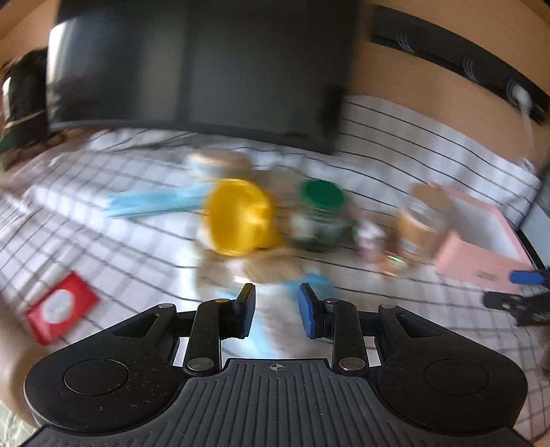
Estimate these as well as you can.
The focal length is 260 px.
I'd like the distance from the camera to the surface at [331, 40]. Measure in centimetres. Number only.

30.3

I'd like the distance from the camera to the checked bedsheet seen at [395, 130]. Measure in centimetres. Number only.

46.2

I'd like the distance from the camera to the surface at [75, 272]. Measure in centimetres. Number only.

24.7

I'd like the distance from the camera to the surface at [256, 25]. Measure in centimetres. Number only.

31.1

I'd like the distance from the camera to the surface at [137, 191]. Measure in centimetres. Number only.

32.8

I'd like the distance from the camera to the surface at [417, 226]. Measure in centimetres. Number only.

30.2

